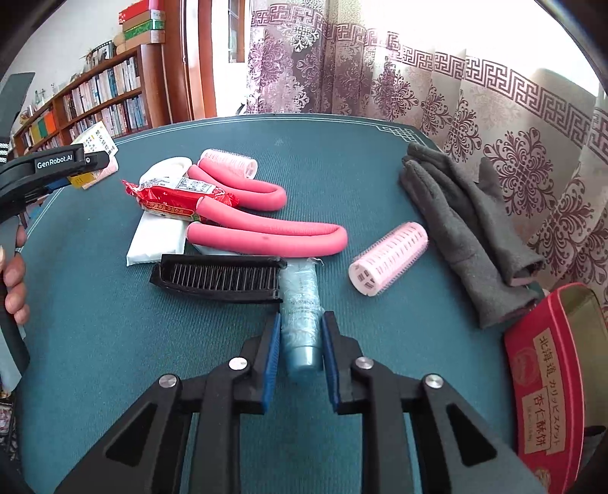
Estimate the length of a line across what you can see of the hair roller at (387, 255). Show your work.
Real size ≈ 3.0 cm
Opposite edges: (377, 241), (402, 275)
Size in pixels = √((402 − 377)² + (275 − 241)²) = 42 px
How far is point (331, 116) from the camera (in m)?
0.396
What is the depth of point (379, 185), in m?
0.248
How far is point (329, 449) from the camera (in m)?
0.095
